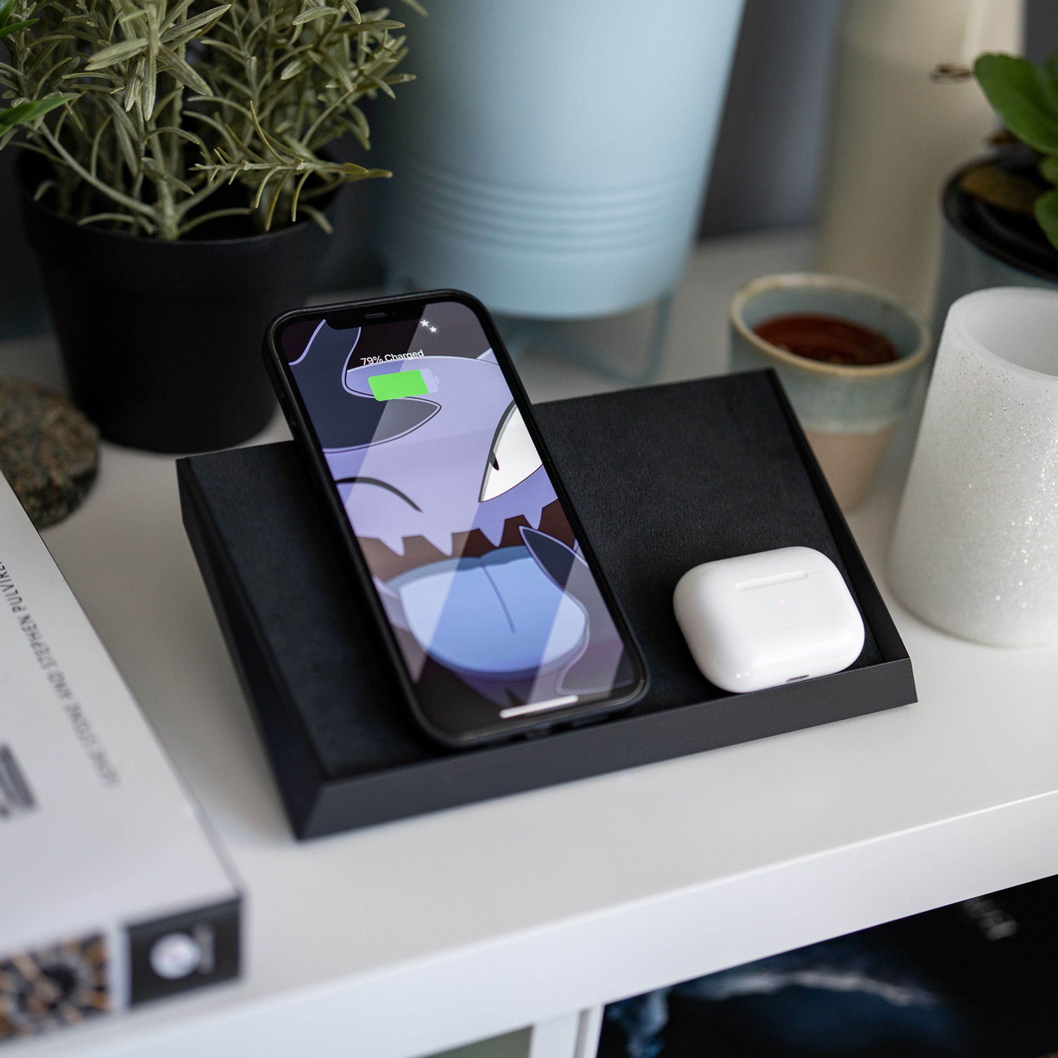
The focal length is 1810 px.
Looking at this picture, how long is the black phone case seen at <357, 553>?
0.157 meters
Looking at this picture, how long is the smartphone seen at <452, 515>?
0.152 meters
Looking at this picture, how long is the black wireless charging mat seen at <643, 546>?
0.204 meters
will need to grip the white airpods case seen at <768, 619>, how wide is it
0.060 meters
